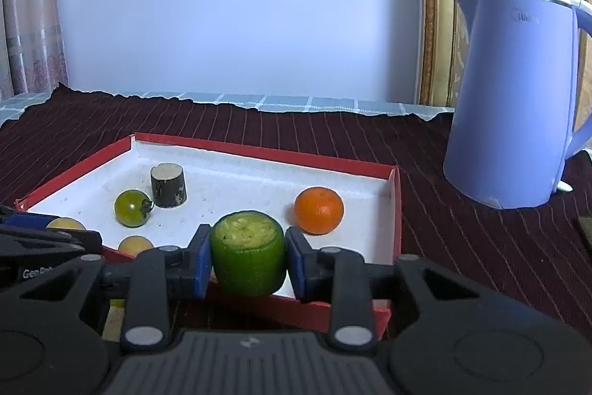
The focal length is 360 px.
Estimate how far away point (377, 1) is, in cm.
76.2
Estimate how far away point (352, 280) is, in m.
0.077
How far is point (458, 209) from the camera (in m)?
0.305
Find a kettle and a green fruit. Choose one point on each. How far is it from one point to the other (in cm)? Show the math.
Kettle: pixel (513, 139), depth ~ 28.2 cm
Green fruit: pixel (246, 241), depth ~ 12.1 cm
Gap in the image plane ~ 26.3 cm
Depth gap = 28.2 - 12.1 = 16.1 cm
Distance = sqrt(gap in the image plane**2 + depth gap**2) = sqrt(26.3**2 + 16.1**2) = 30.8 cm
